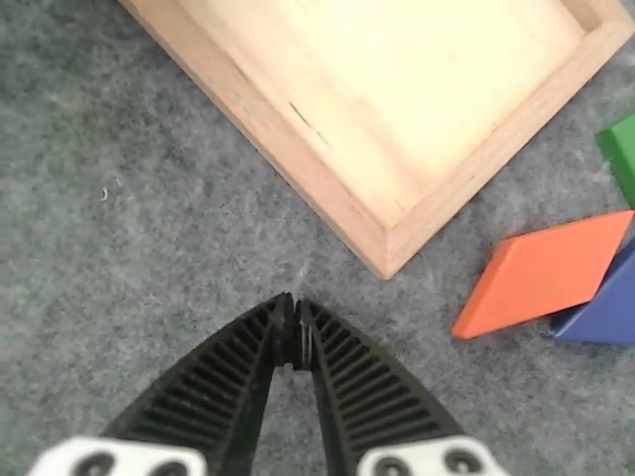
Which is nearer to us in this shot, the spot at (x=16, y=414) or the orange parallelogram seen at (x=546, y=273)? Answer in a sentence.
It's the spot at (x=16, y=414).
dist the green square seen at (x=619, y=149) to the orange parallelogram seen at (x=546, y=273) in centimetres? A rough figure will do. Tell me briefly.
Best guess: 5cm.
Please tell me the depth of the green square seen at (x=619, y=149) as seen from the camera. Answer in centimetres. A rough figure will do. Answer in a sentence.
Its depth is about 16cm.
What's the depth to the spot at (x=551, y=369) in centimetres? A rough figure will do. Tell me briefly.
About 15cm.
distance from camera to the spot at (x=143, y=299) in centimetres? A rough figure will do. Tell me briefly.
13cm.
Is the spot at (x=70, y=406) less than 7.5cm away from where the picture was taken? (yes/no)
No.
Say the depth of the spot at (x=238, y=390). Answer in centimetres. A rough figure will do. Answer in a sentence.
Its depth is about 9cm.
